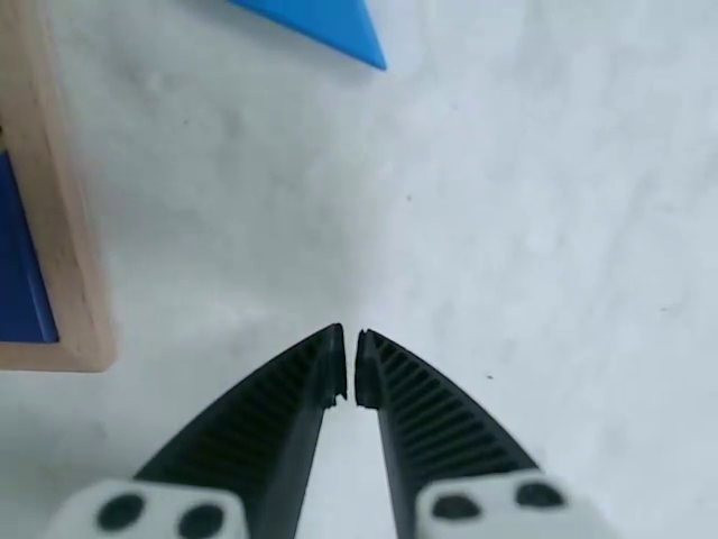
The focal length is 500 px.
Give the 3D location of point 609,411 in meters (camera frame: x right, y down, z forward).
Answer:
(0.068, 0.040, 0.145)

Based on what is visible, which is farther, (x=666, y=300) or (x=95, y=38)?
(x=666, y=300)

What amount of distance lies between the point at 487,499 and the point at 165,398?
10.7 cm

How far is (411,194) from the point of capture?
0.121 m

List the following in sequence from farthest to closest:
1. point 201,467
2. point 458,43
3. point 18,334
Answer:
1. point 18,334
2. point 458,43
3. point 201,467

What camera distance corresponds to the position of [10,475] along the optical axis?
0.531 feet

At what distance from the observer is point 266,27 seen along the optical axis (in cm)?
10.7

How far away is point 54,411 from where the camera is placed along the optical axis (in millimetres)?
150

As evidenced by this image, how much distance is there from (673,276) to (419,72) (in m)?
0.081

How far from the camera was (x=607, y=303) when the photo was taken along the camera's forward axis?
0.131 metres

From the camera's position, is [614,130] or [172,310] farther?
[172,310]

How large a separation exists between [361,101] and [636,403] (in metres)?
0.112

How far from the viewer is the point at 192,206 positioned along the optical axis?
0.124 meters

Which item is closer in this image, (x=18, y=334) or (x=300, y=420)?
(x=300, y=420)

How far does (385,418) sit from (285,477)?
0.021 meters

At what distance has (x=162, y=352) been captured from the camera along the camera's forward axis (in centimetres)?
14.1

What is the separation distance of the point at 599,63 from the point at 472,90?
0.089ft

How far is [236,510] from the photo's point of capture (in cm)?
7.1

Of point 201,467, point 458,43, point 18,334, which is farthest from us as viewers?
point 18,334

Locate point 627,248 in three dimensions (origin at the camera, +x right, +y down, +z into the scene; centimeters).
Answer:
(6.3, -0.5, 12.5)

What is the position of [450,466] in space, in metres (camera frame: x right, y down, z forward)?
(0.013, 0.032, 0.083)

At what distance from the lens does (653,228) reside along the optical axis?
12.3cm

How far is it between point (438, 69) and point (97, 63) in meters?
0.075
